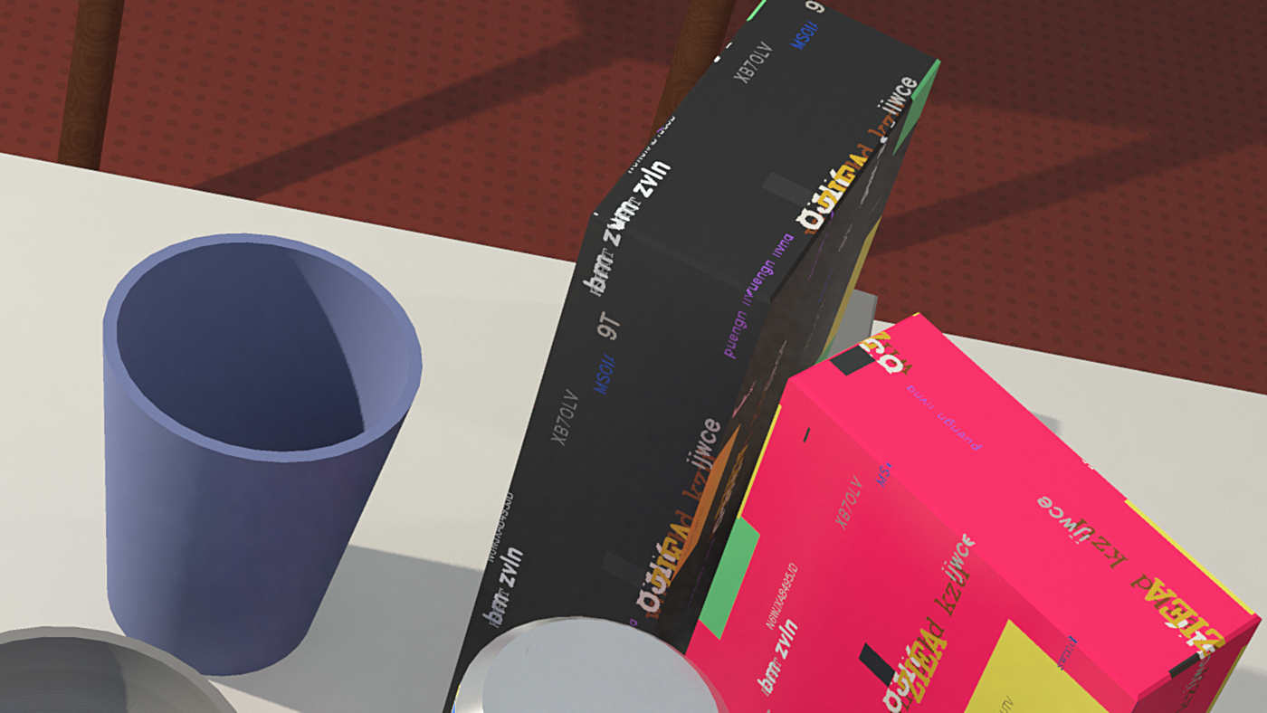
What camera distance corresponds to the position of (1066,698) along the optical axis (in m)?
0.572

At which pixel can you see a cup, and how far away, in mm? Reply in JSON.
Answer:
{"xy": [253, 379], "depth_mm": 743}

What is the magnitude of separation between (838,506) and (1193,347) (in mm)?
1776

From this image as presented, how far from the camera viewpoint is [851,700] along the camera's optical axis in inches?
24.35

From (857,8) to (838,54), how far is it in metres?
1.885

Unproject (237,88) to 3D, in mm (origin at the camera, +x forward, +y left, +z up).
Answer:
(2296, 287, 194)

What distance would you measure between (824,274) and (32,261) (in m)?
0.251

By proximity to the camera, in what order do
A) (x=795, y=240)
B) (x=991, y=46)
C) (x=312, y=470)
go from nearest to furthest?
1. (x=795, y=240)
2. (x=312, y=470)
3. (x=991, y=46)

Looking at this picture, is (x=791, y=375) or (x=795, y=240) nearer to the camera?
(x=795, y=240)

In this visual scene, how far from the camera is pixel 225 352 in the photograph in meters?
0.737

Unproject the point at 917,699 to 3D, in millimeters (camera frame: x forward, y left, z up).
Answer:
(604, -54, -65)

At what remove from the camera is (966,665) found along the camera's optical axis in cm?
58.9

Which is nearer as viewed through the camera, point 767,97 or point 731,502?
point 767,97

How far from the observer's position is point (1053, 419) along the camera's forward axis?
868 millimetres

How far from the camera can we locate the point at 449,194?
2.267 m

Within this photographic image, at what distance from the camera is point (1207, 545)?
2.778ft

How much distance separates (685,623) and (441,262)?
16.9cm

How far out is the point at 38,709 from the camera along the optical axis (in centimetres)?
70.5
